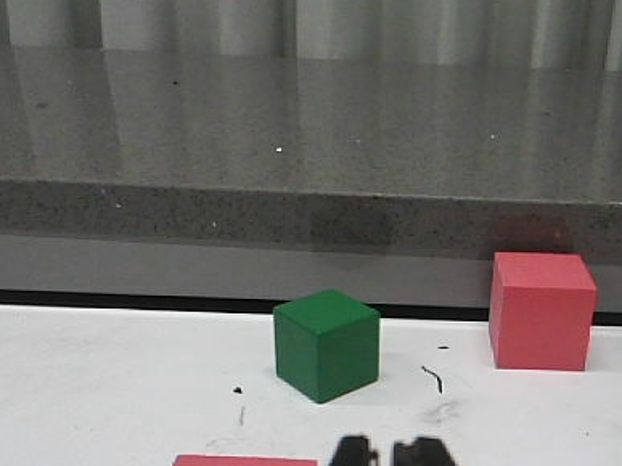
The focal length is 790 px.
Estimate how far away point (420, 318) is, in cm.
59.4
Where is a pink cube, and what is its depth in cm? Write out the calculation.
Location: (544, 293)
Edge pixels: (542, 369), (545, 253)
Span in the image = sqrt((545 - 542)^2 + (369 - 253)^2) = 116 px
Actual span: about 8.0 cm
Distance = focal length * actual span / span in the image = 790 * 8.0 / 116 = 54.5 cm
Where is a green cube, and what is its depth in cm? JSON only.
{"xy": [325, 333], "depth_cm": 46.0}
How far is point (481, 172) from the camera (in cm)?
60.7
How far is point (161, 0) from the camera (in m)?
1.107
